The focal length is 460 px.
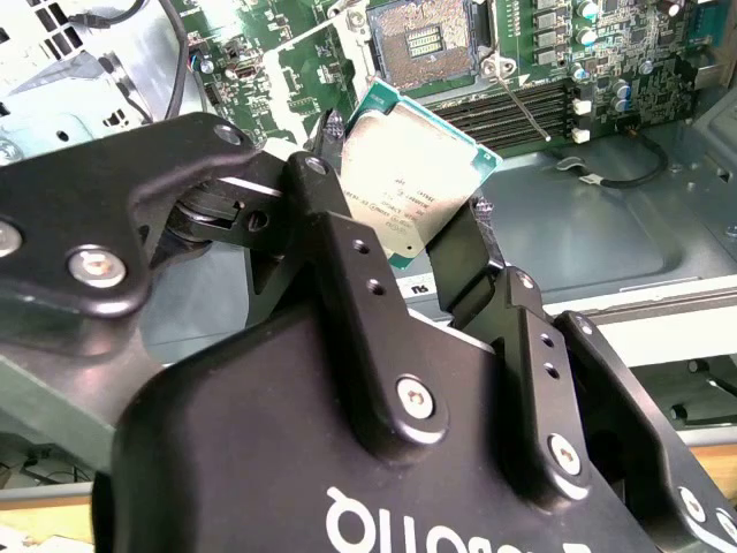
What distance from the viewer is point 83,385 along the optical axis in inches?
2.38

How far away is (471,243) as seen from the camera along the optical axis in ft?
0.47

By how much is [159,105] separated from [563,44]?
267 millimetres

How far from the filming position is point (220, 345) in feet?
0.23

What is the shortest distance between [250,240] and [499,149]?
0.806 ft

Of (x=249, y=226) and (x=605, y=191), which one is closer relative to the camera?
(x=249, y=226)

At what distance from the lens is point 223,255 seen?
33.3cm

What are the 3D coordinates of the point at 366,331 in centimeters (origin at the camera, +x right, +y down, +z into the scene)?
(0.0, 0.9, 7.4)

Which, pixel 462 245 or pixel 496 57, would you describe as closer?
pixel 462 245

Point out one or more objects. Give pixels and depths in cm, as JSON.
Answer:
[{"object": "cpu", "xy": [403, 186], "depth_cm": 15.0}]

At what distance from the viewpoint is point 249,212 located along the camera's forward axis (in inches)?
4.53

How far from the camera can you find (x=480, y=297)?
130 millimetres

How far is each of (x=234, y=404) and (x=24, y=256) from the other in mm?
34

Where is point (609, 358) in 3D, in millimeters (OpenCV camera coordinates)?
(61, 21, 114)

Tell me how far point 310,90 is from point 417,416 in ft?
0.89

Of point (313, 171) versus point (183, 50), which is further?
point (183, 50)

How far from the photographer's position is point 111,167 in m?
0.08

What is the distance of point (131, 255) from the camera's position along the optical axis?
0.07m
